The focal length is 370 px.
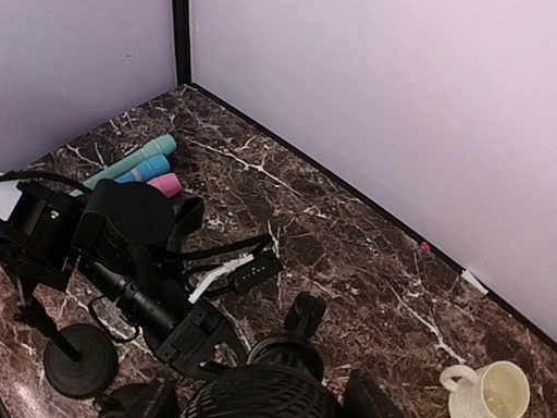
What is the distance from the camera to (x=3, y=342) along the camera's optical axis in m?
0.439

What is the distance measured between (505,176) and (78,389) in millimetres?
690

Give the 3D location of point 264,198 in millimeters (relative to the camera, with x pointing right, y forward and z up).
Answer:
(-25, 691, 19)

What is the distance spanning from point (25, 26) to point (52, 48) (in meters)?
0.084

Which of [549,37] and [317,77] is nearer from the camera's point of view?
[549,37]

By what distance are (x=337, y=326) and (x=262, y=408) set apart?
0.499 m

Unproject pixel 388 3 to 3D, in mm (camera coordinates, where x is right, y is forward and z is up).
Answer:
(169, 487, 306)

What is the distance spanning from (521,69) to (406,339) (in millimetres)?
429

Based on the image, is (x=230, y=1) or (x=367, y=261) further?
(x=230, y=1)

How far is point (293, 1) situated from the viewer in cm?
60.1

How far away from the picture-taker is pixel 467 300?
0.592 m

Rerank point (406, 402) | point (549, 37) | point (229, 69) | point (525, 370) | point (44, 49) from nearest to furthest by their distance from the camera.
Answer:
point (549, 37)
point (406, 402)
point (525, 370)
point (44, 49)
point (229, 69)

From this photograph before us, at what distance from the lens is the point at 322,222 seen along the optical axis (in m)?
0.670

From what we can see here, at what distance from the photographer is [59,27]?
0.606 meters

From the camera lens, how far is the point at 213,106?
0.862m

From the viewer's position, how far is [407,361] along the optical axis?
51.4 cm

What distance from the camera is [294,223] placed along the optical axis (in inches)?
25.98

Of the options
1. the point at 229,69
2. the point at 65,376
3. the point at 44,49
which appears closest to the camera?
the point at 65,376

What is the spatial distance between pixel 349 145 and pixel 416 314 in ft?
1.095

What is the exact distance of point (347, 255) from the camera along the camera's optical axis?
0.630m

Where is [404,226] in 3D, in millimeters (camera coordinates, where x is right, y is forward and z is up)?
(242, 691, -35)

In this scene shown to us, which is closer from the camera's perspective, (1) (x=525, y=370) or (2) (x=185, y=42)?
(1) (x=525, y=370)

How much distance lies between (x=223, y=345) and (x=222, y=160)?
380 mm
